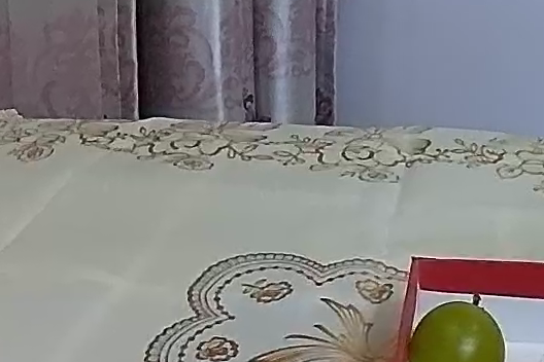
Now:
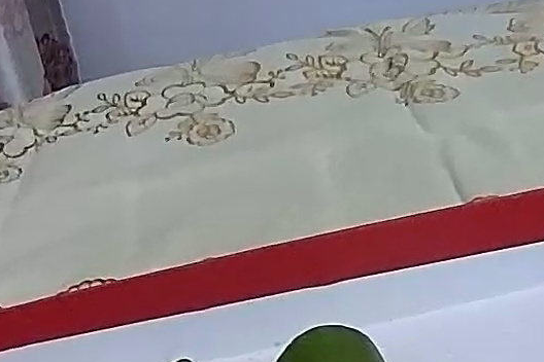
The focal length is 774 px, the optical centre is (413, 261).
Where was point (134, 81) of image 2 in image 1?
[486, 138]
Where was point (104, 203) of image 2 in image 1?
[491, 221]
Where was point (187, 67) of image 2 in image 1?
[533, 140]
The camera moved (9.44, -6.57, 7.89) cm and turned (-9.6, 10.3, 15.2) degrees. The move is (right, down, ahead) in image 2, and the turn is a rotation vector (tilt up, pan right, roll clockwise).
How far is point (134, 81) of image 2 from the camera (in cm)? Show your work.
In image 1: (486, 138)
Lens distortion: too large to triangulate
Depth by eye: about 45.7 cm
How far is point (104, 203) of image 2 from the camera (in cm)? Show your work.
In image 1: (491, 221)
Lens distortion: too large to triangulate
Depth by eye: about 33.7 cm
